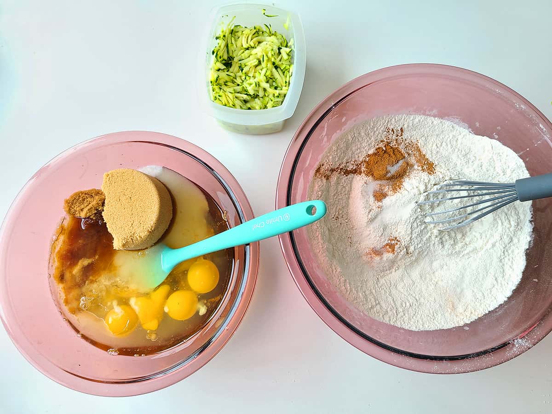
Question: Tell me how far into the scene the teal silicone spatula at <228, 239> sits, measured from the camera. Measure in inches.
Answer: about 19.2 in

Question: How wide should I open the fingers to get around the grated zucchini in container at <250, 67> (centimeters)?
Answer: about 9.0 cm

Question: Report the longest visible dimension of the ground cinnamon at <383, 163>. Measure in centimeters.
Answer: about 12.4 cm

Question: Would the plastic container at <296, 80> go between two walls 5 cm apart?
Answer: no

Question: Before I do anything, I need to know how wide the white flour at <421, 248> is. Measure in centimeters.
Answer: about 22.9 cm

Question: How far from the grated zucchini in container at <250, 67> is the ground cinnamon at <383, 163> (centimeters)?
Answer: about 18.2 cm

